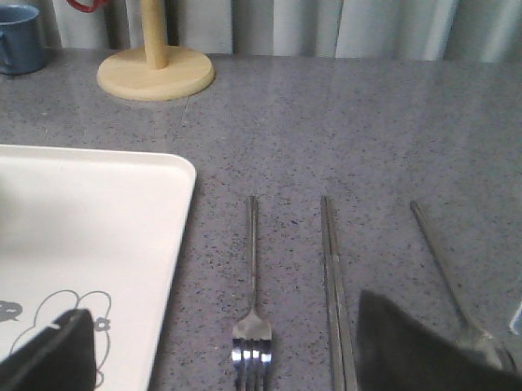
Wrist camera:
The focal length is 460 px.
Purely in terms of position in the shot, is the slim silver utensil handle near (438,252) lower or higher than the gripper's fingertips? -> Higher
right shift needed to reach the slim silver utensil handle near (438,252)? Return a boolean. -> True
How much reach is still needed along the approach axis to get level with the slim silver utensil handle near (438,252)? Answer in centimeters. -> 21.9 centimeters
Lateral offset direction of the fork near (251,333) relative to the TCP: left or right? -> Right
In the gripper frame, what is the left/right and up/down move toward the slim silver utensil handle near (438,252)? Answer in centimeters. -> Right: 15.9 centimeters / down: 7.9 centimeters
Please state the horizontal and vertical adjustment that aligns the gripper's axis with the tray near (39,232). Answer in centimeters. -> Left: 14.7 centimeters / down: 7.1 centimeters
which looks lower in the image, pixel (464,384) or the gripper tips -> Pixel (464,384)
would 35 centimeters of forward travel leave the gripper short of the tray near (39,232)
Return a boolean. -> False
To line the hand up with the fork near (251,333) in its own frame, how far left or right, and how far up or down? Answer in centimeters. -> Right: 1.6 centimeters / down: 10.2 centimeters
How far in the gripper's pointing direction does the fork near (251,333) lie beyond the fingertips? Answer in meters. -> 0.147 meters
